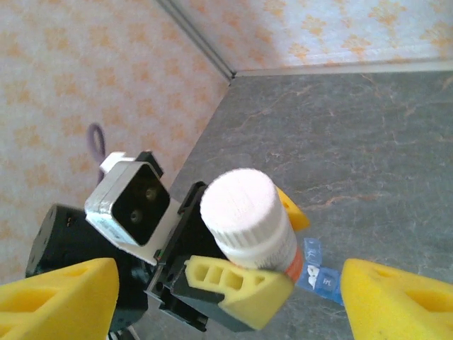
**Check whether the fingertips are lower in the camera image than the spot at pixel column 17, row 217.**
Yes.

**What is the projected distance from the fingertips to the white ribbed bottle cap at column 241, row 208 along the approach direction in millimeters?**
That'd be 49 millimetres.

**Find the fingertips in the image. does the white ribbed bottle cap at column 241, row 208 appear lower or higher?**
In the image, the white ribbed bottle cap at column 241, row 208 appears higher than the fingertips.

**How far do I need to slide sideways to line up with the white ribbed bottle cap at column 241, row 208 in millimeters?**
6 millimetres right or so.

